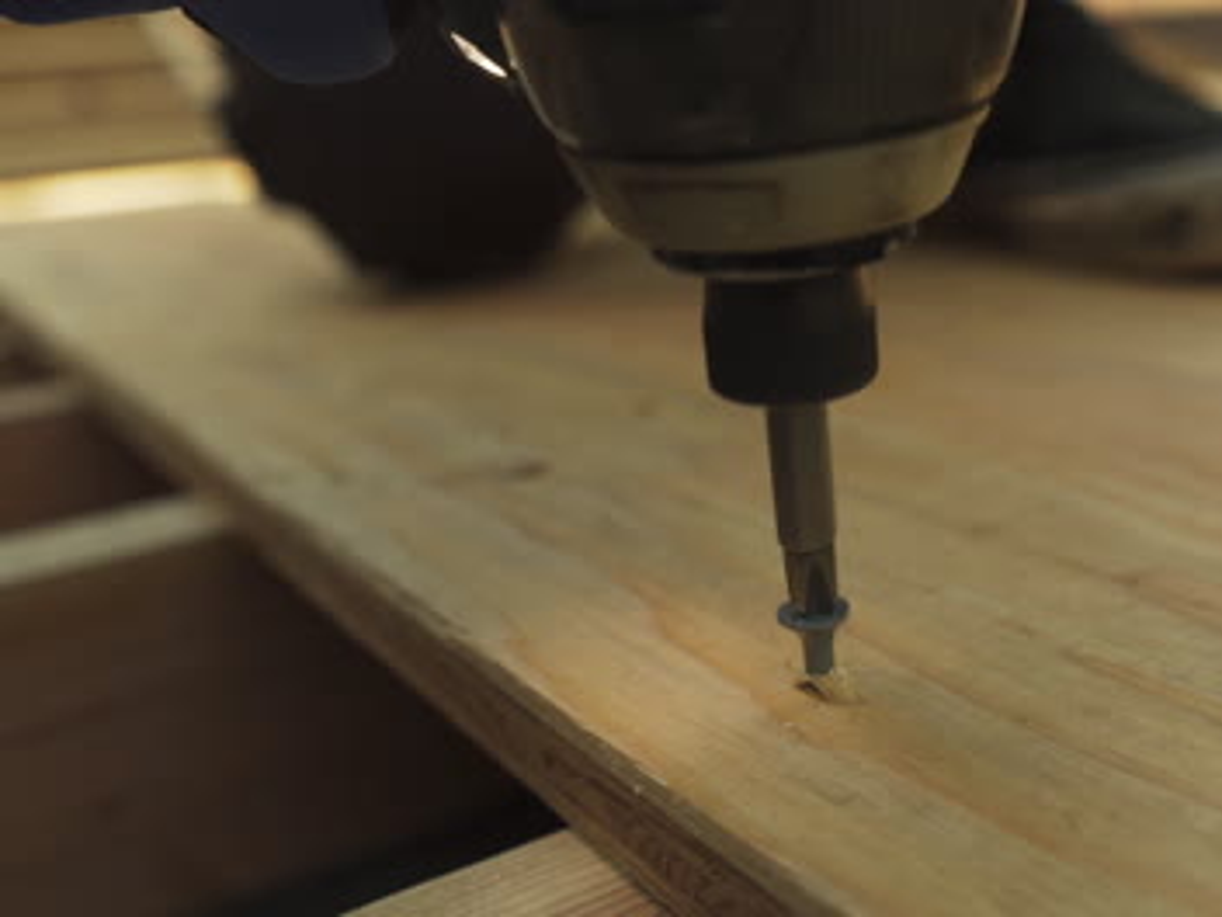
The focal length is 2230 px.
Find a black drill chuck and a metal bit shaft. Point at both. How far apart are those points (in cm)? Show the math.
Black drill chuck: at (789, 338), depth ≈ 25.9 cm
Metal bit shaft: at (807, 529), depth ≈ 27.8 cm
Difference in the image plane ≈ 2.3 cm
Depth difference = 27.8 − 25.9 = 1.9 cm
Distance = √(difference in the image plane² + depth difference²) = √(2.3² + 1.9²) = 3.0 cm
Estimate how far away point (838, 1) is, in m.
0.24
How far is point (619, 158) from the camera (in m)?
0.25
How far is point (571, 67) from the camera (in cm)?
24.8
